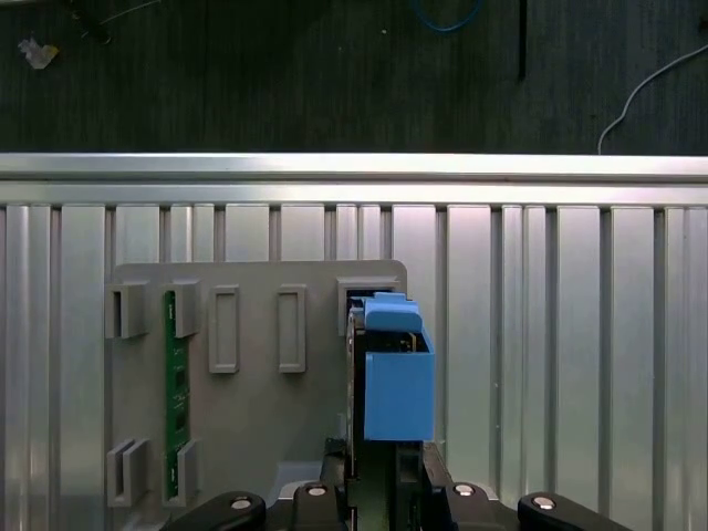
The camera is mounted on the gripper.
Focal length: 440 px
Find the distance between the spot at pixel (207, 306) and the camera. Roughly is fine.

30 cm

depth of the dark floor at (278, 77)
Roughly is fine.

113 cm

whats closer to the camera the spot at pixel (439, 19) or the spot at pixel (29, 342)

the spot at pixel (29, 342)

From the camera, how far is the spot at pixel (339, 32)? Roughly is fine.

113 cm

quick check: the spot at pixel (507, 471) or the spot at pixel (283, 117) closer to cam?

the spot at pixel (507, 471)

